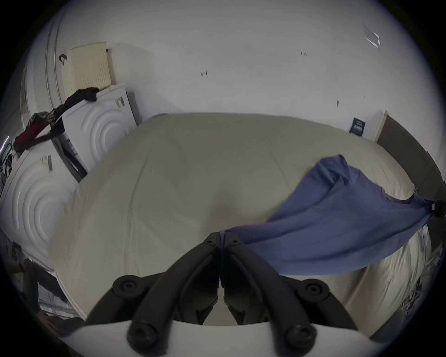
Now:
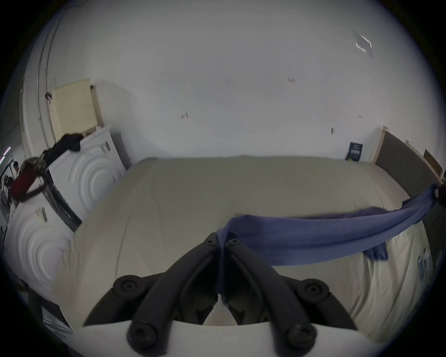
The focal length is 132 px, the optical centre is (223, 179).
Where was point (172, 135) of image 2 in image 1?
[189, 91]
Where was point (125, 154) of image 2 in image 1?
[136, 113]
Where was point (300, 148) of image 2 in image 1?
[308, 113]
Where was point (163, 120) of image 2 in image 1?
[181, 77]
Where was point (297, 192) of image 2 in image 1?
[308, 139]
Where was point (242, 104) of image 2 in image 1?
[259, 67]
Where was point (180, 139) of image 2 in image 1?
[197, 95]
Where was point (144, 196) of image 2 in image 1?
[164, 135]
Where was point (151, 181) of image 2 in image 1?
[169, 126]
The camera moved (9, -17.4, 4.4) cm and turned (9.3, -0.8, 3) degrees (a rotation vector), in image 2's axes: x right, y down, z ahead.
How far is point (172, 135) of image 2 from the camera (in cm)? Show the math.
Match in image 1: (189, 91)
Lens distortion: too large to triangulate
Estimated depth ≈ 82.1 cm
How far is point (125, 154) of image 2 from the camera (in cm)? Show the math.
Match in image 1: (136, 113)
Lens distortion: too large to triangulate
Estimated depth ≈ 96.1 cm
